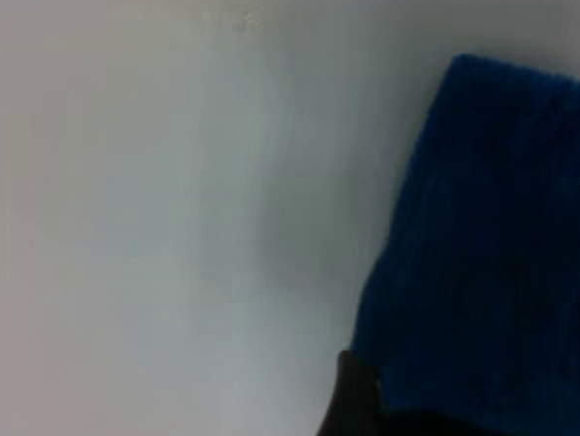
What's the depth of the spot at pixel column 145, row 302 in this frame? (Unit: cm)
approx. 18.1 cm
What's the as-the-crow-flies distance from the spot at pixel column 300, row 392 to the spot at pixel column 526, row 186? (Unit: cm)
approx. 9.2 cm
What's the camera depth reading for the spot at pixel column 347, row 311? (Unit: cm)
approx. 18.3 cm
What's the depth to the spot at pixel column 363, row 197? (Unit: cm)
approx. 17.5 cm
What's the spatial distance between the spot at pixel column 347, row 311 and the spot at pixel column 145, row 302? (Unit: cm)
approx. 6.2 cm
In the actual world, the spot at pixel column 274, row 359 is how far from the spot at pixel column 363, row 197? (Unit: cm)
approx. 5.8 cm
